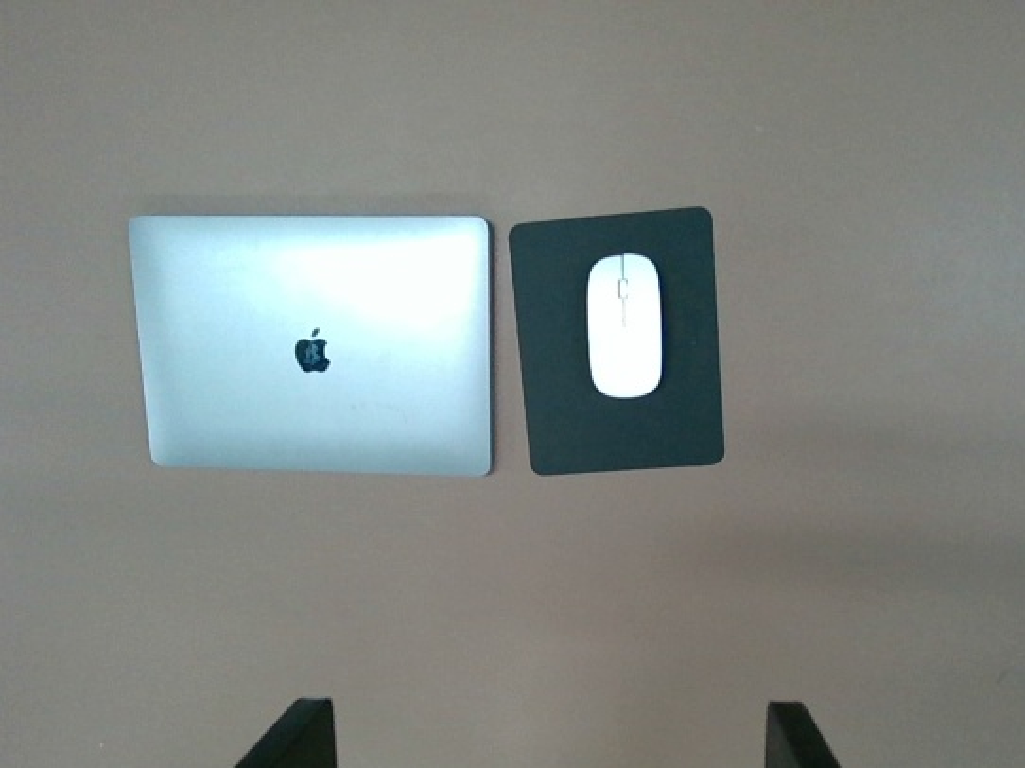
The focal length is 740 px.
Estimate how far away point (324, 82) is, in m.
0.581
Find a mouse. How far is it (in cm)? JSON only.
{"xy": [621, 288], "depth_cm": 58.8}
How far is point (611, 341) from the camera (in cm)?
59.5
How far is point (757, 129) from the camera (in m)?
0.569
